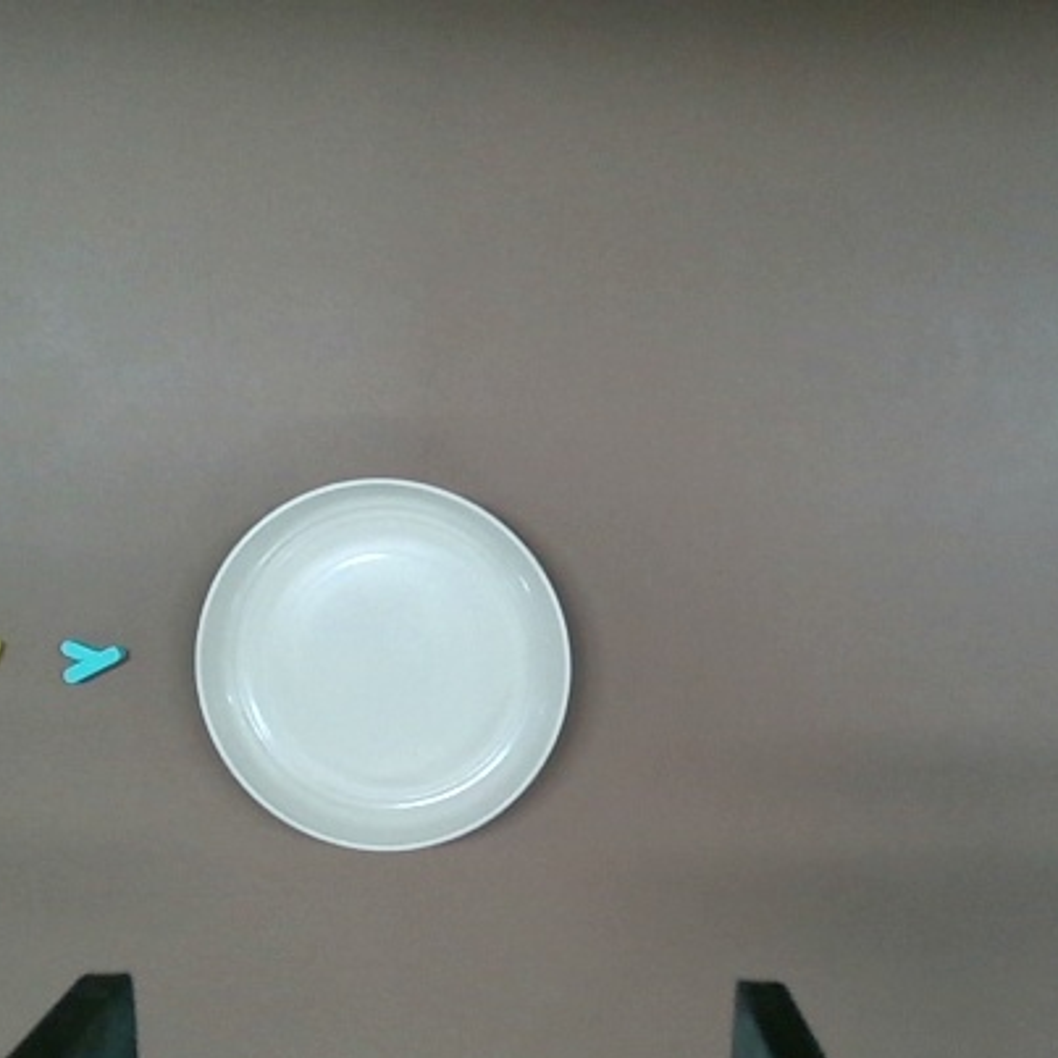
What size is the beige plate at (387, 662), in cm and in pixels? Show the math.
True size ≈ 19.9 cm
Opposite edges: (195, 665), (571, 665)
Size in the image = 571 - 195 = 376 px
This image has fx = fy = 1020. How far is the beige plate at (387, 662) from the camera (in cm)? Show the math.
Depth = focal length * true size / size in the image = 1020 * 19.9 / 376 = 54.0 cm
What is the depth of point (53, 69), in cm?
53.0
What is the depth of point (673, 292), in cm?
53.4
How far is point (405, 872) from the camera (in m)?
0.573
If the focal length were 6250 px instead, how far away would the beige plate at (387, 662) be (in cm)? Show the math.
Depth = focal length * true size / size in the image = 6250 * 19.9 / 376 = 330.8 cm
